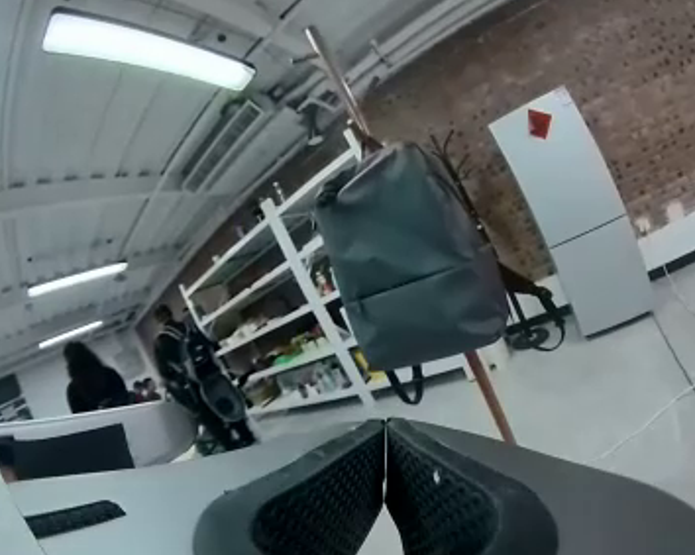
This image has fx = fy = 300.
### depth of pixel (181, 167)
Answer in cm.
It's about 272.4 centimetres away.

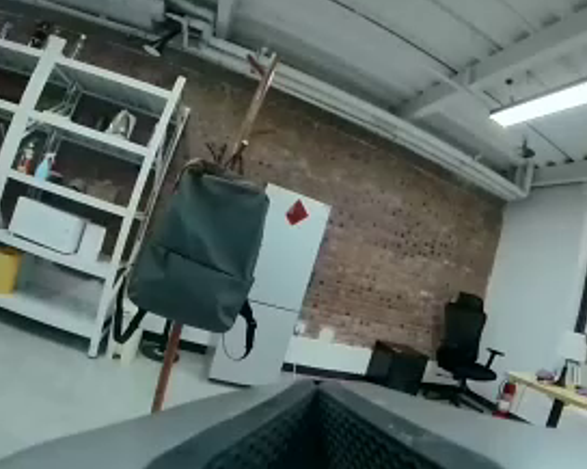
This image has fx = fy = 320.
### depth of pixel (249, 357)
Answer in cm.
It's about 222.0 centimetres away.

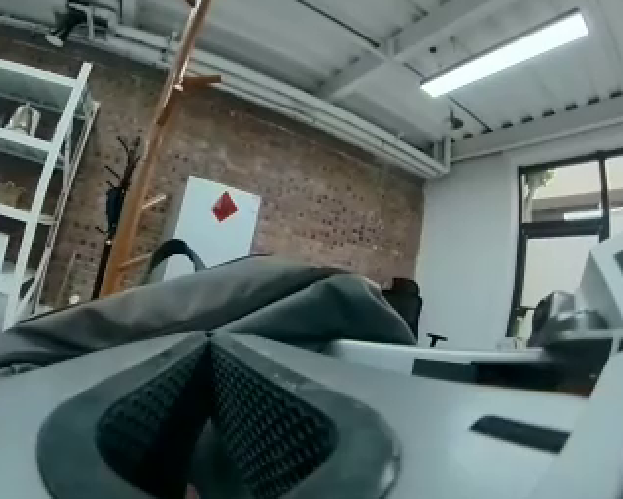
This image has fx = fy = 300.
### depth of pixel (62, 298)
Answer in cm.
It's about 161.4 centimetres away.

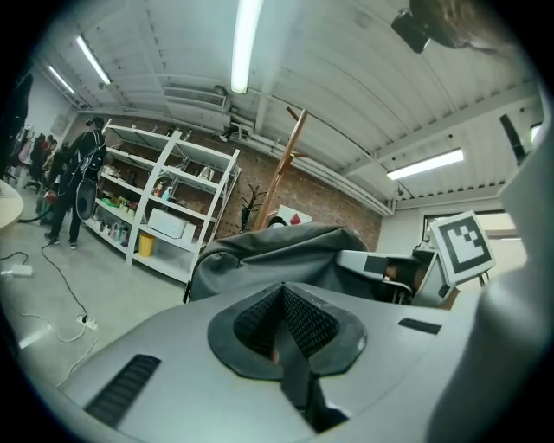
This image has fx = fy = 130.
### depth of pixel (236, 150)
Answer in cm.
It's about 153.9 centimetres away.

